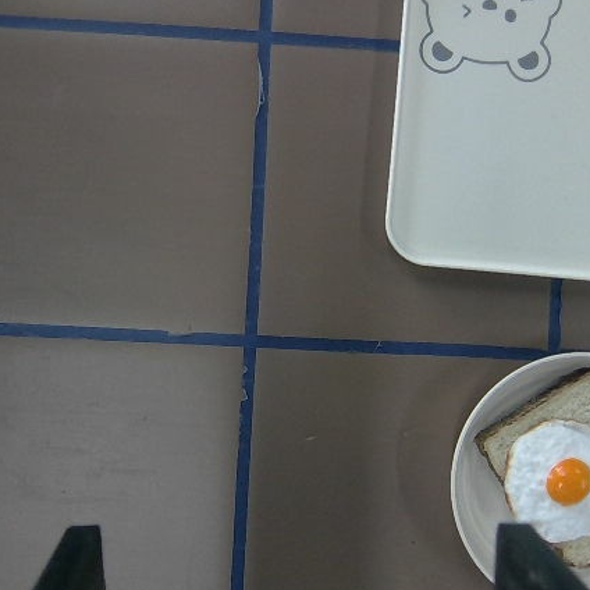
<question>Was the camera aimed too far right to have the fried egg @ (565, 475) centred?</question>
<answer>no</answer>
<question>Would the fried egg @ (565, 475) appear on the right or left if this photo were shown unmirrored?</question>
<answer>right</answer>
